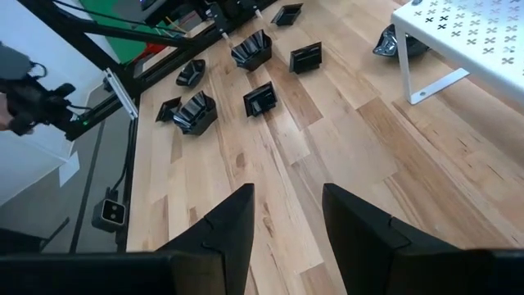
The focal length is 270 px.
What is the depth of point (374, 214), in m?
0.076
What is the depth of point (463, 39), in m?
0.213
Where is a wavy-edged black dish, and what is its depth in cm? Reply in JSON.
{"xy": [251, 53], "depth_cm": 56.4}
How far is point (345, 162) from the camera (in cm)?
35.9
